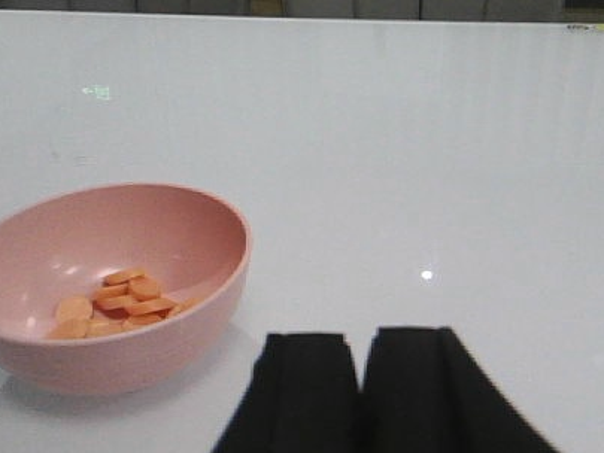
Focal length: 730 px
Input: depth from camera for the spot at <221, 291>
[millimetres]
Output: 325 mm
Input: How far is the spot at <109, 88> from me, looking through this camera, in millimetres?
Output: 720 mm
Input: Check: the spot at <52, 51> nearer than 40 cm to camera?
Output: no
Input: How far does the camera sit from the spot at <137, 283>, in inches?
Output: 15.4 in
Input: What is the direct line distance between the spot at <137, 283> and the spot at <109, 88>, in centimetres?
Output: 38.1 cm
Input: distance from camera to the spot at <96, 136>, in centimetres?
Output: 62.0 cm
